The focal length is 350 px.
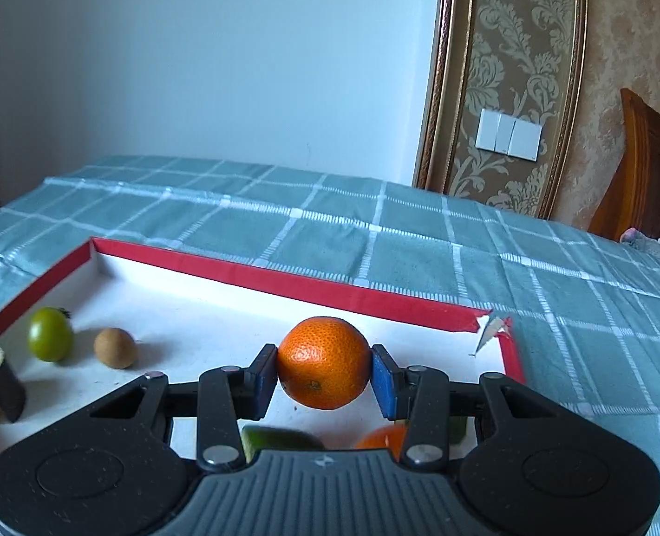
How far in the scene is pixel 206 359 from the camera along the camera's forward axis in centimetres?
19.3

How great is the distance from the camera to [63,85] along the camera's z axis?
0.583 metres

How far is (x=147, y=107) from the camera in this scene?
0.655m

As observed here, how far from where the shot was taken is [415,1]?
56.9cm

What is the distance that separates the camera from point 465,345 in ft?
0.708

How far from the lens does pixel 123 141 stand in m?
0.688

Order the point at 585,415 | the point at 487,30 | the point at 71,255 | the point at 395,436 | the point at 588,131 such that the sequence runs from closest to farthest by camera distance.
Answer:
the point at 395,436, the point at 585,415, the point at 71,255, the point at 487,30, the point at 588,131

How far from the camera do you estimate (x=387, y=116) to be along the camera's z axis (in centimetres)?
71.0

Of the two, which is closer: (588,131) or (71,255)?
(71,255)

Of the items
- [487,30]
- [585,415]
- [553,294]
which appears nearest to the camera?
[585,415]

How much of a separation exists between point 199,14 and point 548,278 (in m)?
0.794

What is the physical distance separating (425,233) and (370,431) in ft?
0.865

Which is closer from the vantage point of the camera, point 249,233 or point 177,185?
point 249,233

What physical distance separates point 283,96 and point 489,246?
54.0 cm

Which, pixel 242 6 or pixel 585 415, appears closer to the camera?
pixel 585 415

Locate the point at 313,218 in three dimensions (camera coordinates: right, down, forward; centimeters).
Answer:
(-1.8, -5.5, 38.1)

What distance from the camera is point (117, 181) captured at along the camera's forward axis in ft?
1.475

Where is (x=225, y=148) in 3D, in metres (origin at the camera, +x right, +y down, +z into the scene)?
(-0.235, -0.270, 0.728)

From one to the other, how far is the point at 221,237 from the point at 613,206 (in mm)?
1022

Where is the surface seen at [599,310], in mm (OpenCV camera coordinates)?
(283, 44, 281)

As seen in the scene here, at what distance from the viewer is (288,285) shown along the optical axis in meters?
0.225

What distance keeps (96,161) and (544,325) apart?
0.738 meters

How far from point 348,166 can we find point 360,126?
0.318 ft
